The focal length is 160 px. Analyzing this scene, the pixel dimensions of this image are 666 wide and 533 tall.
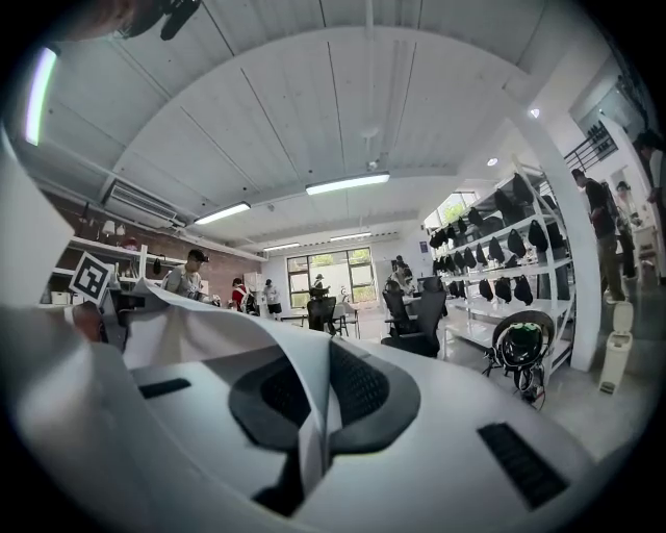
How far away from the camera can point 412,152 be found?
1862mm

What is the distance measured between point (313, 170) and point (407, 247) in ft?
13.966

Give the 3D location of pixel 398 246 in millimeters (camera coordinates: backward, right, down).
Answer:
(-5157, 2285, -491)

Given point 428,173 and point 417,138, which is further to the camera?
point 428,173

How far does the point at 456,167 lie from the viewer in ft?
6.643

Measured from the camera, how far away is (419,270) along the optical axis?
511.0 cm

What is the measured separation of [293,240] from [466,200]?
7.715m

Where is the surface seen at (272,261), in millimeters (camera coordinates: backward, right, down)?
(-5432, -2139, 50)

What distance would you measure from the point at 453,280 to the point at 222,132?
11.785 ft

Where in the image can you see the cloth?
(309,416)

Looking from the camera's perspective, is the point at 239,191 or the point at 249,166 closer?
the point at 249,166

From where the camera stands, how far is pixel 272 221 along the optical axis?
3.632 meters

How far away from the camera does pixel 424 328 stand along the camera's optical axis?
145.4cm

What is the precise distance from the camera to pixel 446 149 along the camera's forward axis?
1726 mm

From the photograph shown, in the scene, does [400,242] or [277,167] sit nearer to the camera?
[277,167]

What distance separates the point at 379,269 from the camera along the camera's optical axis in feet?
16.530

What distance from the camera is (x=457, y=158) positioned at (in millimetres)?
1878

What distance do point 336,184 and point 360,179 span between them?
330mm
